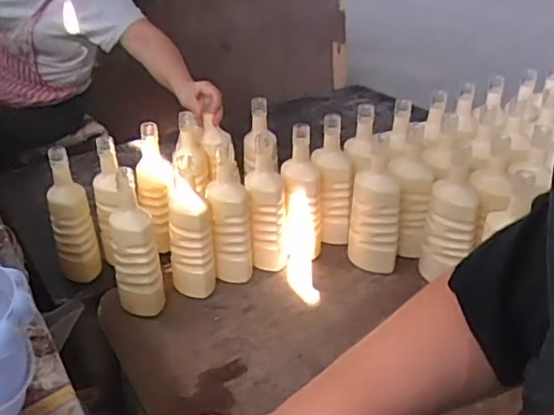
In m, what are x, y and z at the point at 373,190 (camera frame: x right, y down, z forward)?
(0.167, -0.029, 1.063)

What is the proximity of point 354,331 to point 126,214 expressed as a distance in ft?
1.39

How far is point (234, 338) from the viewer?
3.238 ft

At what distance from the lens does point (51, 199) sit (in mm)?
1027

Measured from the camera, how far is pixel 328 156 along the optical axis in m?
1.17

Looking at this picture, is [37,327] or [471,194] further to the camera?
[471,194]

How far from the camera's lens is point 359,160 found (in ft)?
3.91

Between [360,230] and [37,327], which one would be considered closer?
[37,327]

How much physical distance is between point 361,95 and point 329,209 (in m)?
1.08

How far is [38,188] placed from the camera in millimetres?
1526

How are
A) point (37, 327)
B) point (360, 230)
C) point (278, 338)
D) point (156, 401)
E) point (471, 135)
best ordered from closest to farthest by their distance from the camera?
point (37, 327) → point (156, 401) → point (278, 338) → point (360, 230) → point (471, 135)

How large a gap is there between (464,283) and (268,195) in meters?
0.69

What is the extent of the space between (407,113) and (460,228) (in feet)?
0.88

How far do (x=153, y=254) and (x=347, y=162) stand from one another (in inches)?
16.94

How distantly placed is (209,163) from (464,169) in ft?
1.59

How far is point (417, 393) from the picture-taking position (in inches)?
15.16

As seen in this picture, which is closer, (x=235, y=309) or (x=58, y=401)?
(x=58, y=401)

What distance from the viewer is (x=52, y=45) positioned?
1.56 metres

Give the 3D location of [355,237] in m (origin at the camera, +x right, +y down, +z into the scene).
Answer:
(0.145, 0.057, 1.129)

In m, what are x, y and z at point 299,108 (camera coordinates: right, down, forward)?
(0.073, -0.324, 1.974)

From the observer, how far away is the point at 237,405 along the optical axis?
85.2cm

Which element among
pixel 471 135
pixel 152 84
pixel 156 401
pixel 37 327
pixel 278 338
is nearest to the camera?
pixel 37 327

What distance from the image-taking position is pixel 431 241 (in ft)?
3.49
